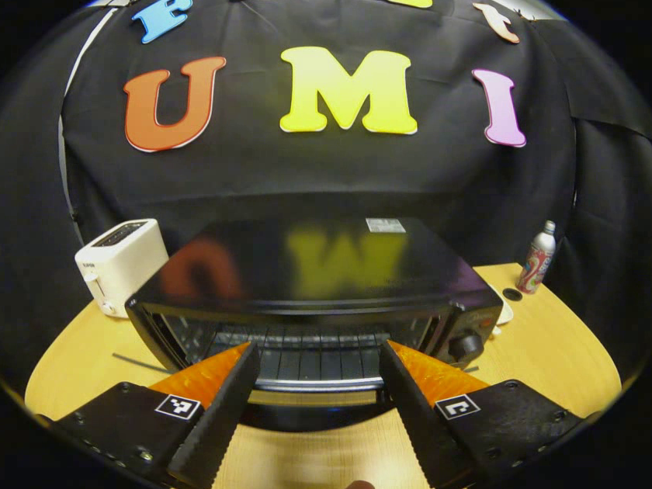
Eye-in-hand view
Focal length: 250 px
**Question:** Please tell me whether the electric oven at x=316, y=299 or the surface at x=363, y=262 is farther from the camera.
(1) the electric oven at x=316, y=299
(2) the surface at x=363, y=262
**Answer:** (2)

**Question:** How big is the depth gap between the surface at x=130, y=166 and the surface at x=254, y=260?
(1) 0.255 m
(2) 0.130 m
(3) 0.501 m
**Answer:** (1)

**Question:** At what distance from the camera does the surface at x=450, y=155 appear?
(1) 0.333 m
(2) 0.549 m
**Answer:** (2)

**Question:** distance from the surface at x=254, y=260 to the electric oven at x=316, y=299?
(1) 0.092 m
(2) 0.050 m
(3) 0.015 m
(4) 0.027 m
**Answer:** (1)

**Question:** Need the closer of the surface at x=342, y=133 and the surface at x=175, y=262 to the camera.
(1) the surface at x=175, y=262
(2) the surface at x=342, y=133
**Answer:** (1)

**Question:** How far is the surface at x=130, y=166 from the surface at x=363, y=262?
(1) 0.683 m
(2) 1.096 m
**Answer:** (1)

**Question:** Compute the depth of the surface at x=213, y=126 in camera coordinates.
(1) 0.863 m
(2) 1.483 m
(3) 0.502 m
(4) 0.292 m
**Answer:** (3)

